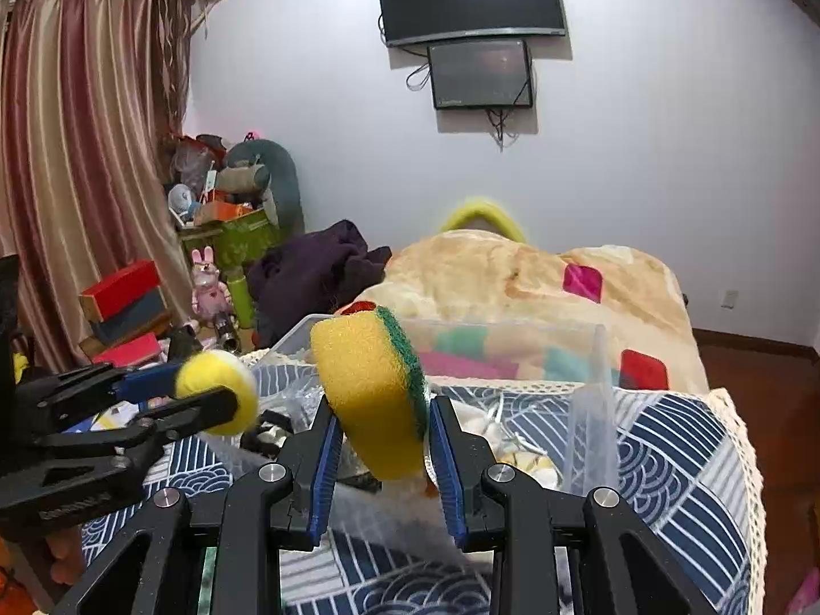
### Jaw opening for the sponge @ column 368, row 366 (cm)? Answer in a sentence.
A gripper closing on the sponge @ column 368, row 366 needs an opening of about 3.0 cm.

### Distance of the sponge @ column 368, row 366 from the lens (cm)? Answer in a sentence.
Relative to the camera, the sponge @ column 368, row 366 sits at a depth of 11.0 cm.

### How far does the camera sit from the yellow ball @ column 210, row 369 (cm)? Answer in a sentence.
The depth of the yellow ball @ column 210, row 369 is 16.1 cm.

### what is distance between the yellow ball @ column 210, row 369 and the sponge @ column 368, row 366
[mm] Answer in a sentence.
The distance of the yellow ball @ column 210, row 369 from the sponge @ column 368, row 366 is about 97 mm.

